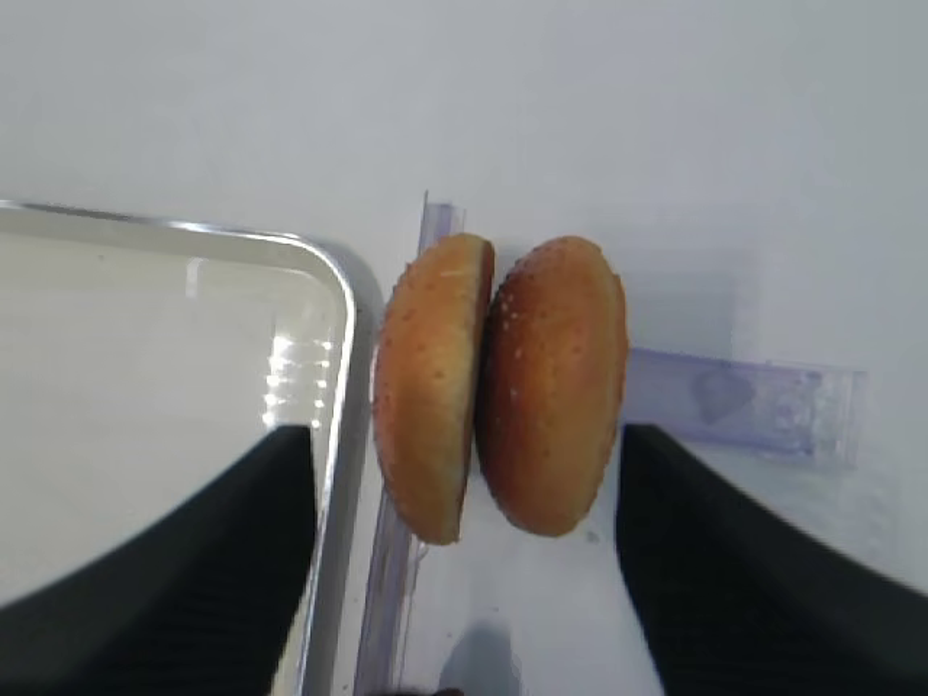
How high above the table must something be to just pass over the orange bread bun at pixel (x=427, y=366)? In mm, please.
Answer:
110 millimeters.
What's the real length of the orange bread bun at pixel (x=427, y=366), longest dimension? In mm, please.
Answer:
81 millimeters.
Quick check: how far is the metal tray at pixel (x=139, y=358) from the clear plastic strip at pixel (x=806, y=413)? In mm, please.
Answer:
267 millimeters.
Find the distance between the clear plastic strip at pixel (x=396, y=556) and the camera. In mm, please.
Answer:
283 millimeters.
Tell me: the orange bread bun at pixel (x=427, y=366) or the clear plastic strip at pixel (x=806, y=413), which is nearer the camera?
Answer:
The orange bread bun.
